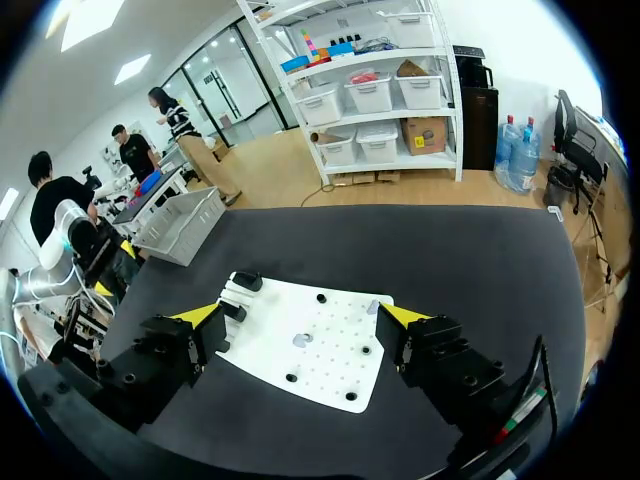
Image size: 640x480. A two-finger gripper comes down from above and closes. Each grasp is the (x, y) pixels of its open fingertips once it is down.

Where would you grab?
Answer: [[243, 301], [259, 268]]

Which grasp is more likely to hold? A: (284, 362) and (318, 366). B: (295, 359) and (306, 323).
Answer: B

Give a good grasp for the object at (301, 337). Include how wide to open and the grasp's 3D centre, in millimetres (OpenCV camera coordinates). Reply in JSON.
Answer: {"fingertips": [[286, 339], [324, 345]], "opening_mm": 56, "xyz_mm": [-4, 143, 250]}

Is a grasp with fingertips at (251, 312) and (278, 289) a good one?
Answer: No

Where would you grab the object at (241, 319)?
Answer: [[232, 328], [257, 307]]

